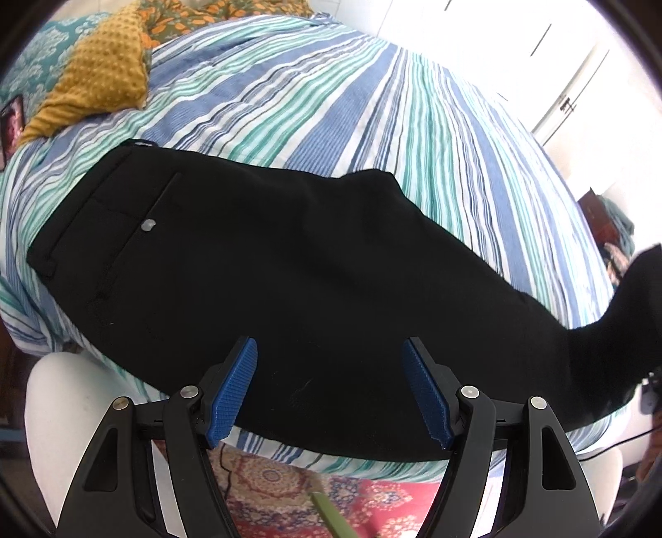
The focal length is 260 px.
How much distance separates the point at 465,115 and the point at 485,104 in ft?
1.765

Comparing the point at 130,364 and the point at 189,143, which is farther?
the point at 189,143

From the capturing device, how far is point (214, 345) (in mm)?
142

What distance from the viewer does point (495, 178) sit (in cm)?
40.1

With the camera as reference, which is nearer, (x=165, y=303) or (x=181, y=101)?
(x=165, y=303)

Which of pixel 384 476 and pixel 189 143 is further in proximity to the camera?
pixel 189 143

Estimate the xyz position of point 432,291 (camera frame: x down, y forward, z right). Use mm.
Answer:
(16, 213, 94)

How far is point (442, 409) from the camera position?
0.068 meters

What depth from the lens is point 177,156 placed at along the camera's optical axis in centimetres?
20.7

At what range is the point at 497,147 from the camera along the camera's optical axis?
512mm

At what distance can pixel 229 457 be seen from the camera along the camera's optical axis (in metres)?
0.457

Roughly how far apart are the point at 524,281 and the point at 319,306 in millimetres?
311

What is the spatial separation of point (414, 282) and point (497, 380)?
12.8 centimetres

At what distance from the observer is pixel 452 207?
1.008 feet

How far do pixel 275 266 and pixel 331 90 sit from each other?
388 millimetres

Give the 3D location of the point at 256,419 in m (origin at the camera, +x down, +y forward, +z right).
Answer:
(0.089, 0.134, -0.043)

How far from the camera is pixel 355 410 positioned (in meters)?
0.148

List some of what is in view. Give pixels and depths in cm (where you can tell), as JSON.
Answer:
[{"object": "red patterned rug", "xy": [272, 481], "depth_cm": 45.4}, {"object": "mustard knit blanket", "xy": [104, 70]}, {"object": "striped bedspread", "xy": [372, 104], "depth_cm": 39.8}]
